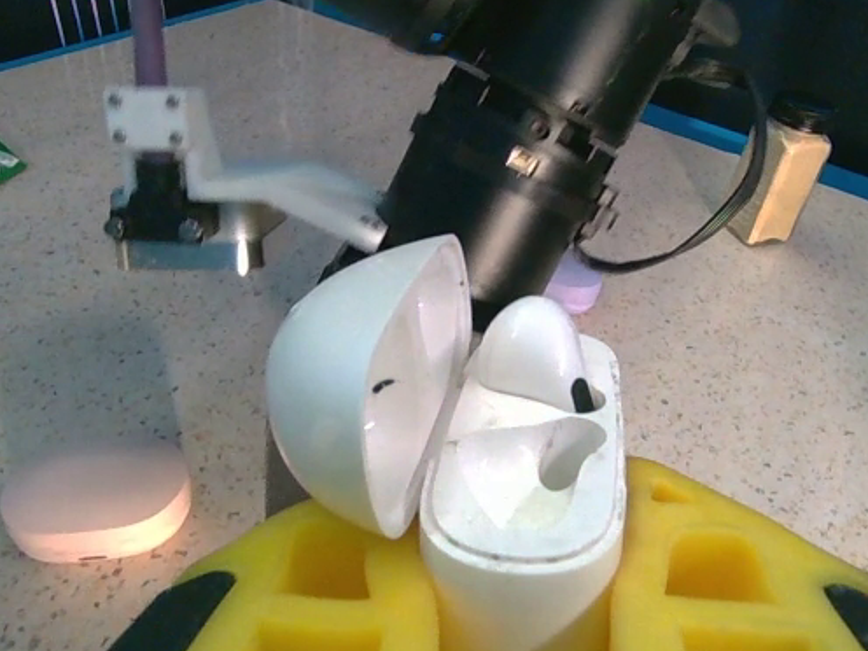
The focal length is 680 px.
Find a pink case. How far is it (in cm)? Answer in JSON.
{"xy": [95, 497], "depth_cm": 23.6}
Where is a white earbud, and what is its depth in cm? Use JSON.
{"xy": [527, 349], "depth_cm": 8.1}
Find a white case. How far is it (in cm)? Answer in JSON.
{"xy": [520, 510], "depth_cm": 6.7}
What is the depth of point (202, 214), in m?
0.181
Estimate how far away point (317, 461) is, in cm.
6.6
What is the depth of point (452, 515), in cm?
6.6
